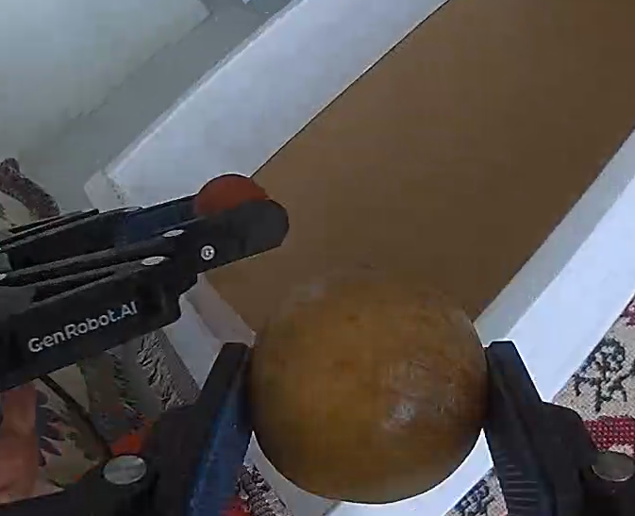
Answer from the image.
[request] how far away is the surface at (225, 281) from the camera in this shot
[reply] 42.6 cm
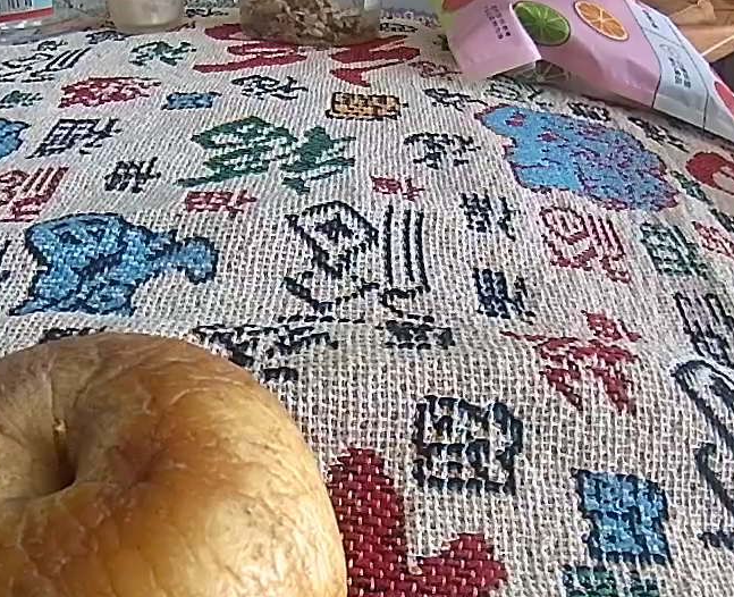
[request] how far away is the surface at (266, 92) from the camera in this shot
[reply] 31.2 cm
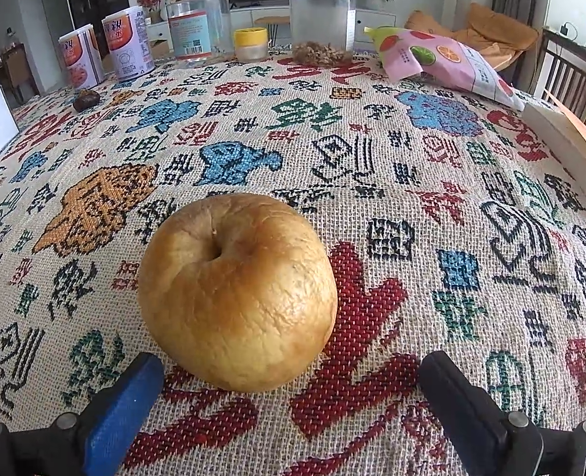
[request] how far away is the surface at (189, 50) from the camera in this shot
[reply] 35.1 cm
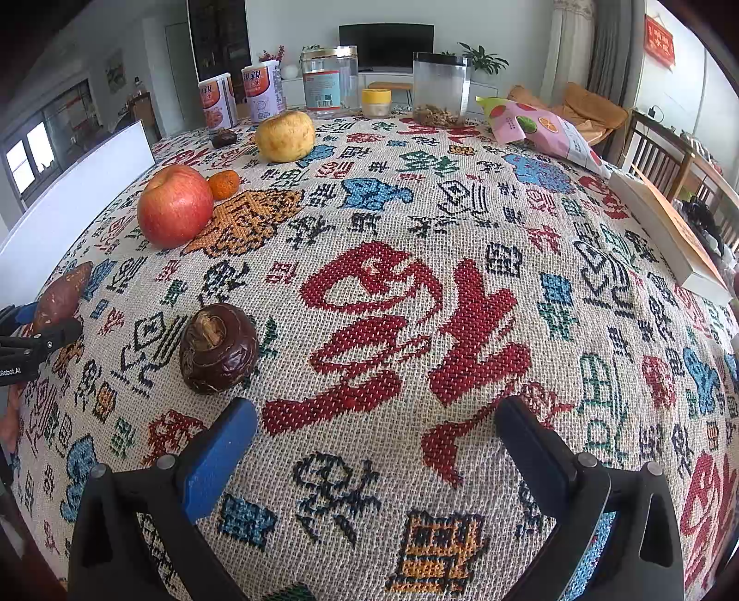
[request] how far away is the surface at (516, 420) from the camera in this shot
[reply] 8.7 cm
